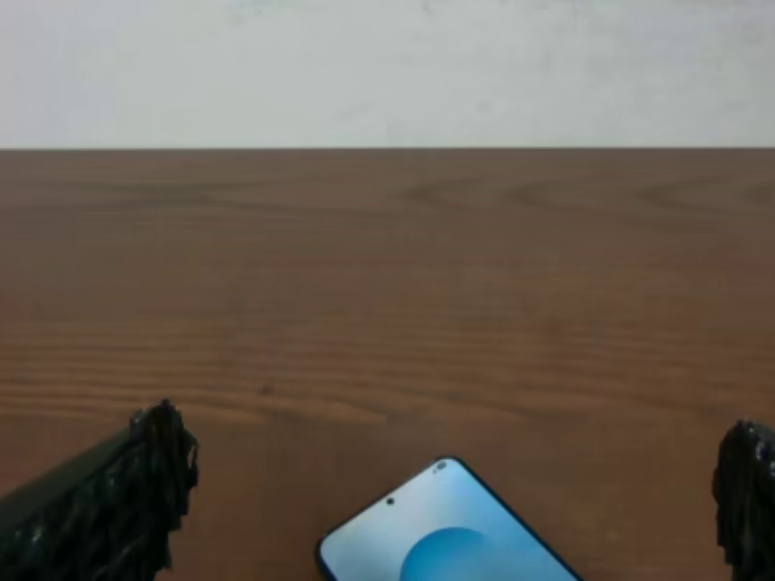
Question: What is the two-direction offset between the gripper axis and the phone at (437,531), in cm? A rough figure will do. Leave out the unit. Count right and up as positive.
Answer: (-1, -15)

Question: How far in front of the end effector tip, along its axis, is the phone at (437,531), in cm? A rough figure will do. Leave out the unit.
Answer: 11

